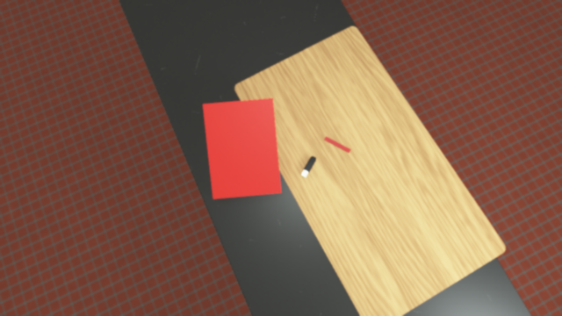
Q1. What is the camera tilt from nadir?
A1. Around 12 degrees.

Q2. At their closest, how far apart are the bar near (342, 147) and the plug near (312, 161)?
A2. Around 52 mm.

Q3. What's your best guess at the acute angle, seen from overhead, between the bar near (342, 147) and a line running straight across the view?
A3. Around 29 degrees.

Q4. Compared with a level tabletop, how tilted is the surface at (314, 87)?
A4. Around 0 degrees.

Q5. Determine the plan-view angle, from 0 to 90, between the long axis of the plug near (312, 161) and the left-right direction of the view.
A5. Around 60 degrees.

